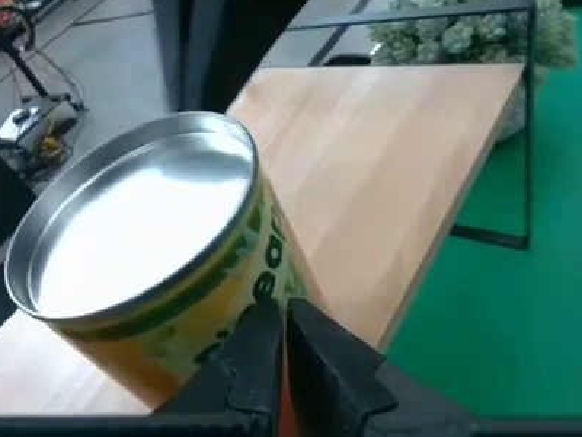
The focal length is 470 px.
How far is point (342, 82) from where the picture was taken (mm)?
309

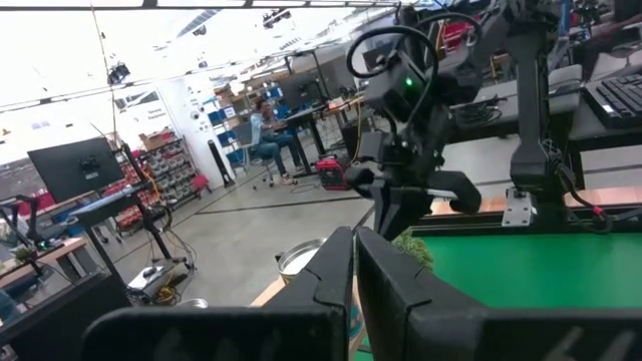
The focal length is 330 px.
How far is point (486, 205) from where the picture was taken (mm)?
805

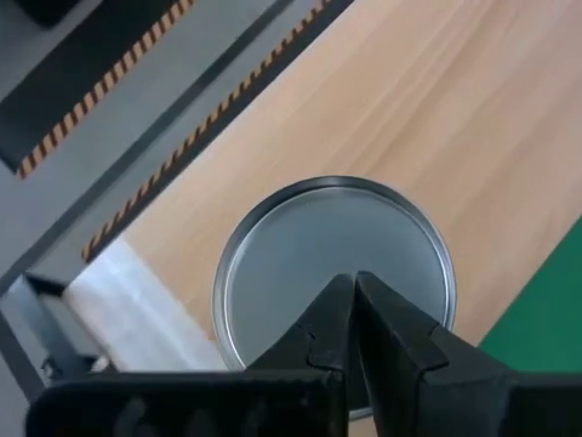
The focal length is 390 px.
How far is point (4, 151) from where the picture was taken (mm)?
1821

